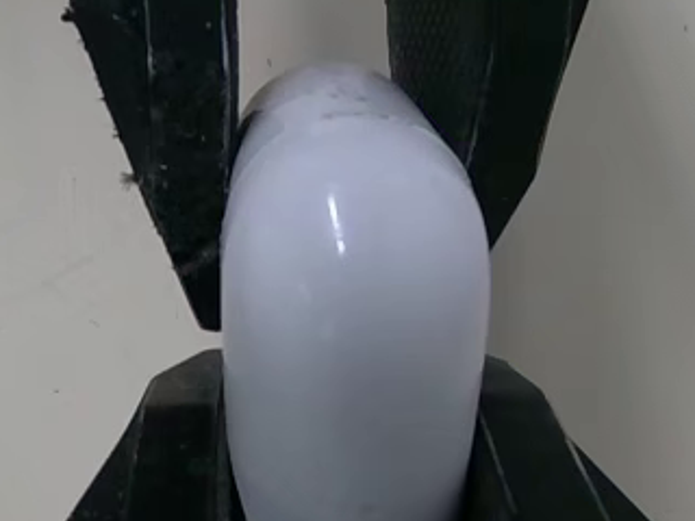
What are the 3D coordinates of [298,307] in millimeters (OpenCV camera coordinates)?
(-4, 3, 60)

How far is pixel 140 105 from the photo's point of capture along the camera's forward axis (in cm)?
6.9

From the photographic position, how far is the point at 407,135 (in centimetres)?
6.6

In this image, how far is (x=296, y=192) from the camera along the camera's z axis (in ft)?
0.20

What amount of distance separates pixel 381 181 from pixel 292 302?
0.01 meters

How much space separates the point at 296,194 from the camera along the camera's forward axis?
0.06 m

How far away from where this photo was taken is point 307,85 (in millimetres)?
73

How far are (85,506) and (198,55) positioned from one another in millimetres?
37

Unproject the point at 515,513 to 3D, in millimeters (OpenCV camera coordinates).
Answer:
(12, 19, 63)

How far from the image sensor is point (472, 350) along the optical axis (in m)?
0.07

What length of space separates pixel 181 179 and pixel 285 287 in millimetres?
17

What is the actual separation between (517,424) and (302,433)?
1.9cm

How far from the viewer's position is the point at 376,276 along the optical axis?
6.0cm

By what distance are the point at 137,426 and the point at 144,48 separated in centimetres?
3.1

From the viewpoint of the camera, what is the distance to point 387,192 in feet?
0.20

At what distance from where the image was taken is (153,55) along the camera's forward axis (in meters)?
0.07

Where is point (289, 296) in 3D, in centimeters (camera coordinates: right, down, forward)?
(-0.4, 0.3, 6.1)

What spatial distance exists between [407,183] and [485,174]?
0.02m
